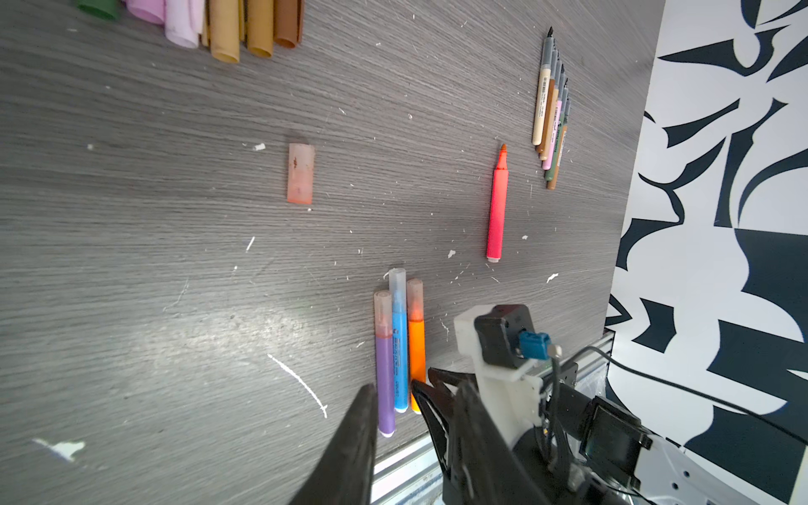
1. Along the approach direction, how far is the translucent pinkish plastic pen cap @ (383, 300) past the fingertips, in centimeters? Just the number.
12.9
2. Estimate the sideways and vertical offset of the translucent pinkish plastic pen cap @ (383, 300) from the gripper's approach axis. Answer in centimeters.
left: 2.3 and down: 6.0
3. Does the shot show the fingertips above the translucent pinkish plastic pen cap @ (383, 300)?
no
